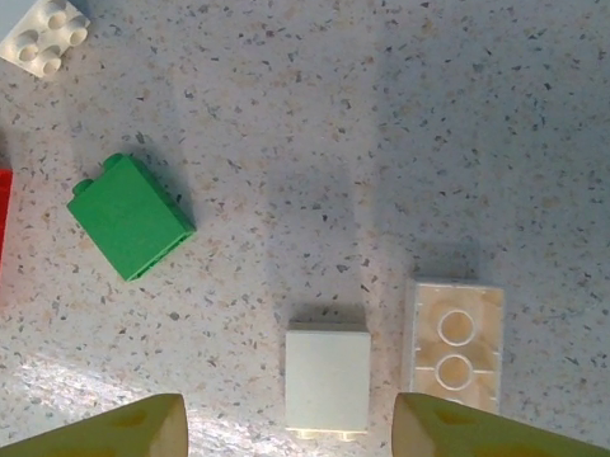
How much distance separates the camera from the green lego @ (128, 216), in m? About 0.189 m.
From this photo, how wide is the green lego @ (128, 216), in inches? 1.3 in
